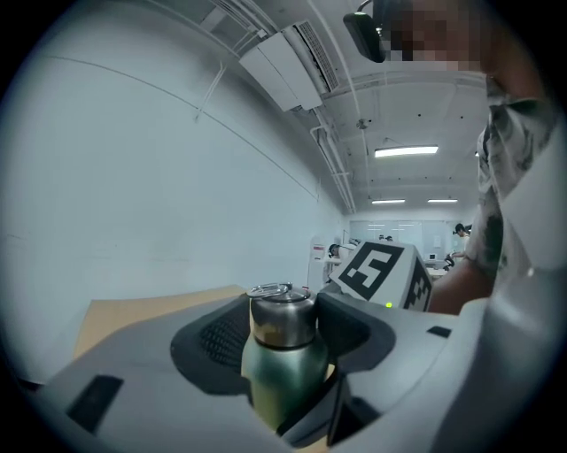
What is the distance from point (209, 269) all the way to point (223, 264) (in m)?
0.136

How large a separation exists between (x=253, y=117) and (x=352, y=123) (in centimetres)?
239.0

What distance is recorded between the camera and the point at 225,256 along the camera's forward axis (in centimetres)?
109.0

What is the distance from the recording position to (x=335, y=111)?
84.09 inches

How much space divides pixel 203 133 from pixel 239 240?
992mm

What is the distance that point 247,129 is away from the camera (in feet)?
4.142

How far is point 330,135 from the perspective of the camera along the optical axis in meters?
1.885

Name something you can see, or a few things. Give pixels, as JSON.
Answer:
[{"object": "steel lid", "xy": [282, 312]}]

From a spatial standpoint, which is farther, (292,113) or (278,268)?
(292,113)

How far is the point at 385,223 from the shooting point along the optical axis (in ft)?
16.608

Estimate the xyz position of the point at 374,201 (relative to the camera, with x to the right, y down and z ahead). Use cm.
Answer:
(381.3, -106.4, 486.2)

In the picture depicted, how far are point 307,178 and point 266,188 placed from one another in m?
1.367

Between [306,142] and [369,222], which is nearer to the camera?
[306,142]

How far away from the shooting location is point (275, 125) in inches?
66.70

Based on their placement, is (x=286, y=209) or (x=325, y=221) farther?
(x=325, y=221)

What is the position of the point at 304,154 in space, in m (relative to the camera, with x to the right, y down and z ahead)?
(0.447, -1.464, 2.485)

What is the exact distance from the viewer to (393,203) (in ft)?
16.225

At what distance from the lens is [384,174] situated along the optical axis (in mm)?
4185
